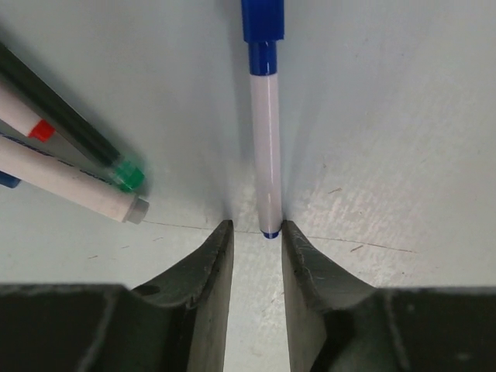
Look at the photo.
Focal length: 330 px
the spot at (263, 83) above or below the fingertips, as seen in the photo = above
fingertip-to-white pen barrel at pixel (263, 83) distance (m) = 0.07
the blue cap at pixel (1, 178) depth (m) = 0.12
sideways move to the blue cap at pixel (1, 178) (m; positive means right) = -0.10
